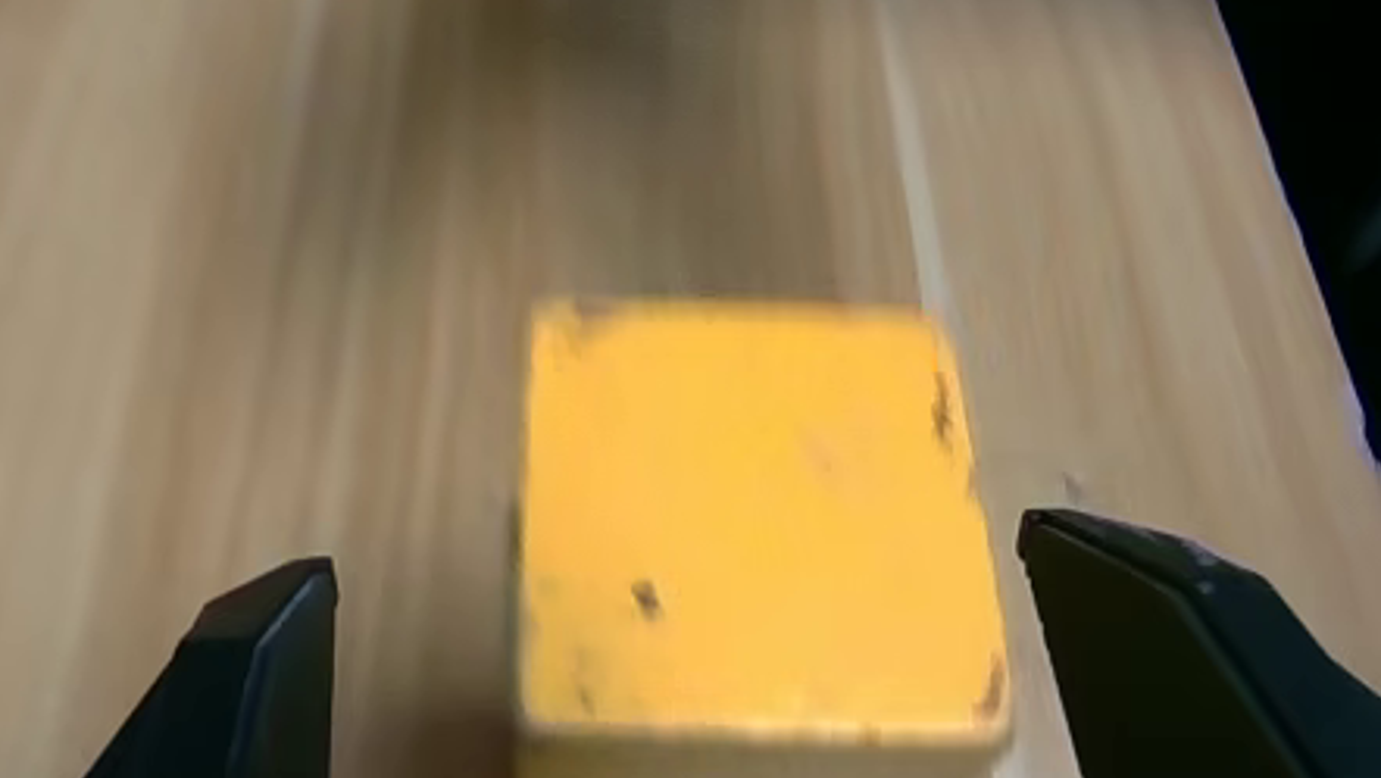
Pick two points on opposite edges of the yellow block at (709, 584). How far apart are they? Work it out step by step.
True span: about 4.4 cm
Edge pixels: (520, 584), (995, 584)
Span in the image = 995 - 520 = 475 px
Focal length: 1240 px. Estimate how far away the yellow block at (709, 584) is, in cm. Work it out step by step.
Distance = focal length * true span / span in the image = 1240 * 4.4 / 475 = 11.5 cm
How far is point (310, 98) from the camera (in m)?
0.275
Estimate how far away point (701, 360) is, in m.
0.122
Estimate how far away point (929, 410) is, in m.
0.121
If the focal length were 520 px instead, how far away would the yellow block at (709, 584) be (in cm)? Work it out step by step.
Distance = focal length * true span / span in the image = 520 * 4.4 / 475 = 4.8 cm
